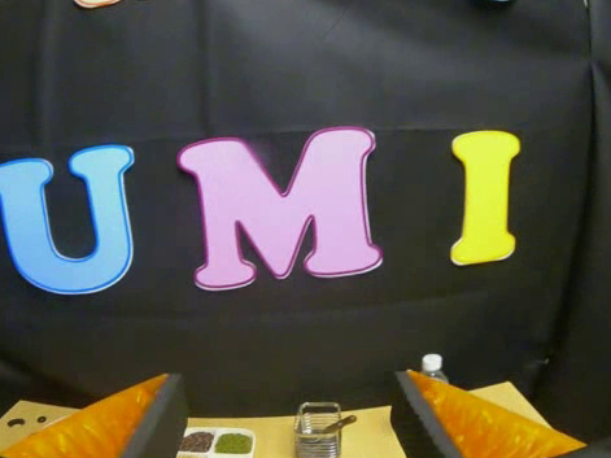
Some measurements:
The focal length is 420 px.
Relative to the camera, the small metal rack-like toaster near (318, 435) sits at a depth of 0.601 m.
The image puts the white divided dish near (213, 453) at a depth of 0.640 m.
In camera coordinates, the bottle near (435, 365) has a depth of 0.690 m.
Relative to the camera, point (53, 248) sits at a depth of 0.725 m.
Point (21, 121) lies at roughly 0.679 m from the camera.
